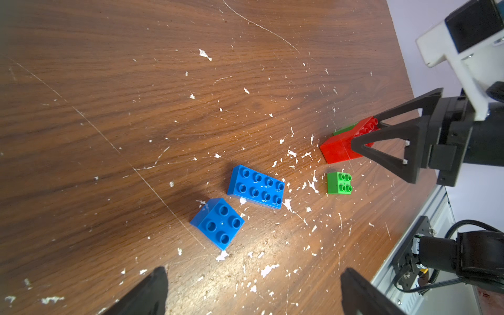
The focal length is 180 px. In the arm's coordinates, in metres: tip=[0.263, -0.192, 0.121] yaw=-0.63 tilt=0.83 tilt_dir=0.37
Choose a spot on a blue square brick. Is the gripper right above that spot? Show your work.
Blue square brick: at (218, 220)
Going straight down, the gripper lands at: (213, 242)
Error right in the image ≈ 0.003 m
Error up in the image ≈ 0.016 m
Image right, in the arm's axes = (cos(yaw), sin(yaw)) = (cos(-0.63), sin(-0.63)) = (0.808, -0.589)
Image up, in the arm's axes = (-sin(yaw), cos(yaw)) = (0.589, 0.808)
Move = error right · image right + error up · image up = 0.003 · (0.808, -0.589) + 0.016 · (0.589, 0.808) = (0.012, 0.011) m
New position = tip + move = (0.263, -0.192) + (0.012, 0.011) = (0.275, -0.181) m
Length of the move = √(0.012² + 0.011²) = 0.016 m
Lined up (within 0.02 m)? 0.016 < 0.02, so yes
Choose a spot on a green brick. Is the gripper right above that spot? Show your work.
Green brick: at (338, 179)
Going straight down, the gripper lands at: (213, 242)
Error right in the image ≈ 0.203 m
Error up in the image ≈ 0.063 m
Image right, in the arm's axes = (cos(yaw), sin(yaw)) = (cos(-0.63), sin(-0.63)) = (0.808, -0.589)
Image up, in the arm's axes = (-sin(yaw), cos(yaw)) = (0.589, 0.808)
Move = error right · image right + error up · image up = 0.203 · (0.808, -0.589) + 0.063 · (0.589, 0.808) = (0.201, -0.069) m
New position = tip + move = (0.263, -0.192) + (0.201, -0.069) = (0.464, -0.261) m
Length of the move = √(0.201² + (-0.069)²) = 0.213 m
Lined up (within 0.02 m)? 0.213 ≥ 0.02, so no
